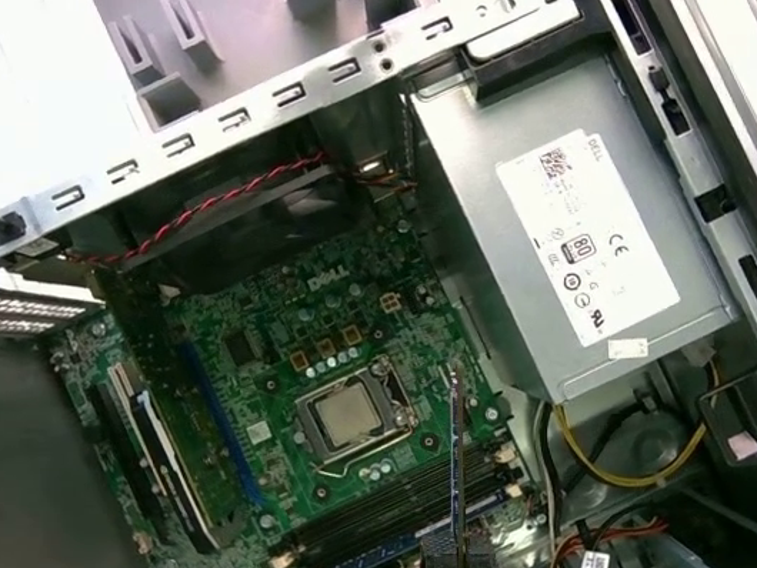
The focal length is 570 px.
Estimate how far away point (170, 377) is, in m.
0.311
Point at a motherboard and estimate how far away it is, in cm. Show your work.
Location: (266, 417)
Endpoints: (110, 483), (468, 341)
Apparent size = √((468 − 110)² + (483 − 341)²) = 385 px
Physical size ≈ 24.3 cm
Depth = focal length × physical size ÷ apparent size = 570 × 24.3 ÷ 385 = 36.0 cm
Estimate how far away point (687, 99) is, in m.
0.210
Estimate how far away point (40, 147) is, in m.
0.373
